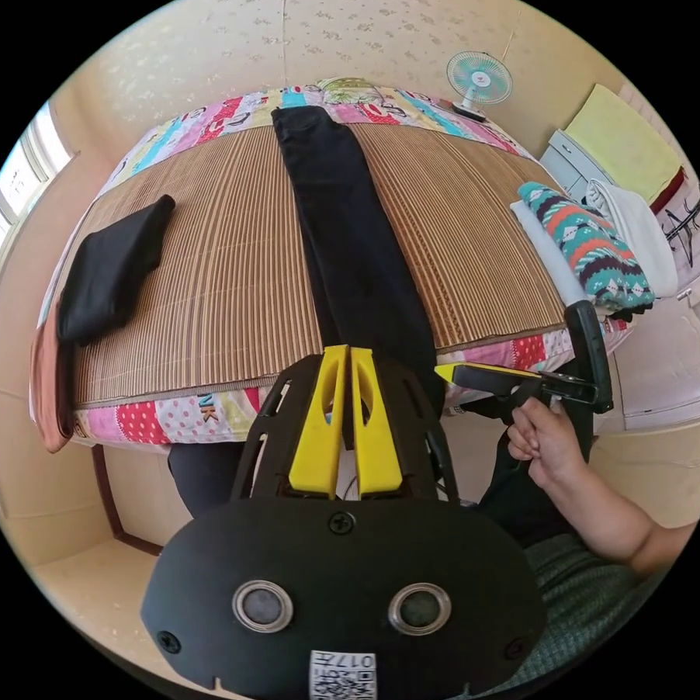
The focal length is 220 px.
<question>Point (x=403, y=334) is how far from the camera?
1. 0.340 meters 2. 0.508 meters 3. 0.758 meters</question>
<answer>1.</answer>
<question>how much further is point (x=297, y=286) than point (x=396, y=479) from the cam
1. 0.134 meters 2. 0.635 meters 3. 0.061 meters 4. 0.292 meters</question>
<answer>4.</answer>
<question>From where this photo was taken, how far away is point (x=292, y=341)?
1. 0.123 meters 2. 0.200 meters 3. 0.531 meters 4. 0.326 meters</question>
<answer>4.</answer>
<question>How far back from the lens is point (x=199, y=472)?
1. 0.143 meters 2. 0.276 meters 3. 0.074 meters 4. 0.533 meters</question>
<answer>2.</answer>
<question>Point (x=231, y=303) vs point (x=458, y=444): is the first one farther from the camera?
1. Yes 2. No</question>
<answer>2.</answer>
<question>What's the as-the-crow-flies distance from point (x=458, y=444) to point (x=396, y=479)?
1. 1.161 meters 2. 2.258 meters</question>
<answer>1.</answer>
